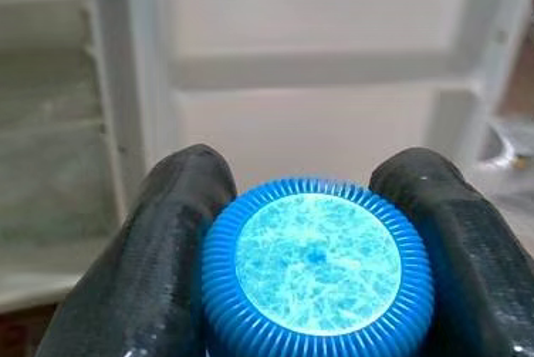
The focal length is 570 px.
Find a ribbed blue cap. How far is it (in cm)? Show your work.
Pixel: (317, 279)
Opposite edges: (205, 306), (432, 306)
Size in pixels = 432 − 205 = 227 px
Real size ≈ 2.7 cm
Distance = focal length × real size ÷ size in pixels = 570 × 2.7 ÷ 227 = 6.8 cm
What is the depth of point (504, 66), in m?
0.568
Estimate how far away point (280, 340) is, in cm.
6.3
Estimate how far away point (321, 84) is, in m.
0.586
